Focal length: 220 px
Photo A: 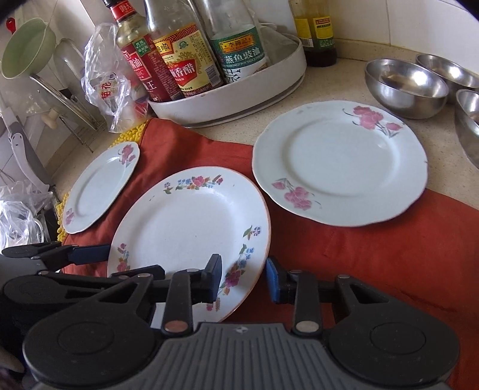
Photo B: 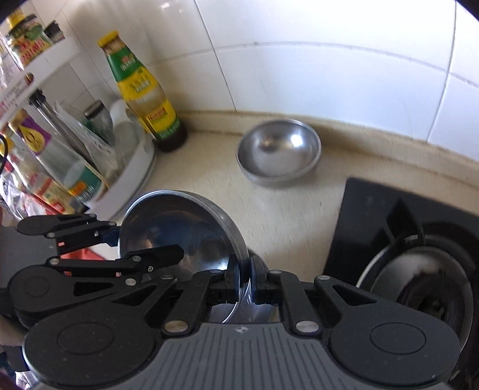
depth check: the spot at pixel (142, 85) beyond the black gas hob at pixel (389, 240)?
Yes.
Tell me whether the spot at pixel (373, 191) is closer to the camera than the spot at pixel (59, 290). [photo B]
No.
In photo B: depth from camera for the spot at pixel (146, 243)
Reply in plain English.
Looking through the camera, the spot at pixel (146, 243) is about 16.9cm away.
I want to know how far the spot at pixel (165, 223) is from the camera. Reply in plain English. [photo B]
The camera is separated from the spot at pixel (165, 223) by 17.2cm.
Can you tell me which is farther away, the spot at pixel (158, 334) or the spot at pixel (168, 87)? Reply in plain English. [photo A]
Given the spot at pixel (158, 334) and the spot at pixel (168, 87), the farther one from the lens is the spot at pixel (168, 87).
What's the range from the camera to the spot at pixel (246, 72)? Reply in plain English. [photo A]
From where the picture was taken, the spot at pixel (246, 72) is about 24.9cm away.
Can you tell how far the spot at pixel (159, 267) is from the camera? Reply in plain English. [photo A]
The z-distance from the camera to the spot at pixel (159, 267) is 15.9cm.
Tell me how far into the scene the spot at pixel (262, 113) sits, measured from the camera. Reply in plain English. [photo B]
From the lens, the spot at pixel (262, 113) is about 35.5cm away.
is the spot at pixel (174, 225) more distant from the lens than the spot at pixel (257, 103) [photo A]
No.
